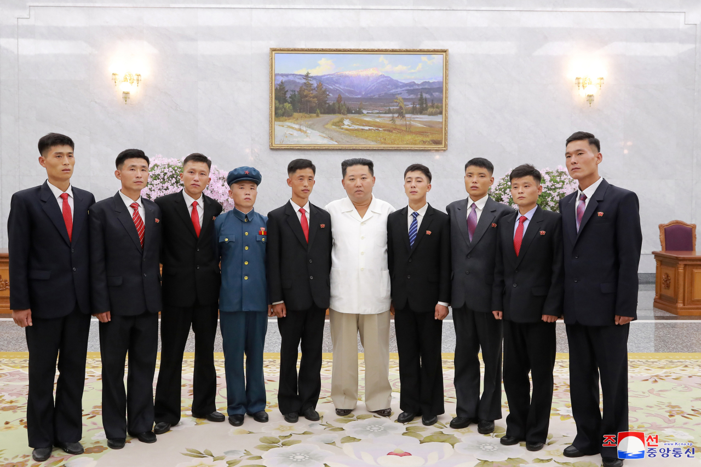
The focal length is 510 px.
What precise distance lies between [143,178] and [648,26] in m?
9.69

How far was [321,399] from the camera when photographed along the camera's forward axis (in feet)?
12.8

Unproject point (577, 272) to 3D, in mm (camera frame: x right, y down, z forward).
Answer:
(1251, 217, 2826)

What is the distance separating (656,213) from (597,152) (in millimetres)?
7796

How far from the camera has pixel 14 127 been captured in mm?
8992

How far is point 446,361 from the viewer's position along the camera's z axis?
15.8 ft

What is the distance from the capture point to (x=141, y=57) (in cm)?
909

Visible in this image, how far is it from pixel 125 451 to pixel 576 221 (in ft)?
9.49

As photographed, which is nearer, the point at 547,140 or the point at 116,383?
the point at 116,383

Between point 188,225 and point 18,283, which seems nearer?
point 18,283

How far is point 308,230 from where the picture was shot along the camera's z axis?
353 cm

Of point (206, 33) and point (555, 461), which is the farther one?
point (206, 33)

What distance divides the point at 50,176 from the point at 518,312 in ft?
9.22

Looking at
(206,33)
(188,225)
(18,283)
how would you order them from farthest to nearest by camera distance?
(206,33) → (188,225) → (18,283)

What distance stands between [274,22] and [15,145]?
5.04m

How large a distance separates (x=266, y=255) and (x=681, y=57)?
9400mm

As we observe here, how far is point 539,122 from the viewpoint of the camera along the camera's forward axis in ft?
30.6

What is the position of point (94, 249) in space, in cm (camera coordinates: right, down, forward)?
(-147, 9, 294)

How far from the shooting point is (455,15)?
30.3 ft

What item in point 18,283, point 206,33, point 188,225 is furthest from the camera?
point 206,33

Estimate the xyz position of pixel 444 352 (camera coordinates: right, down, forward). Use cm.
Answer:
(94, 119, 511)

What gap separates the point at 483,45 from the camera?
924cm

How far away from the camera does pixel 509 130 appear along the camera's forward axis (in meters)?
9.33
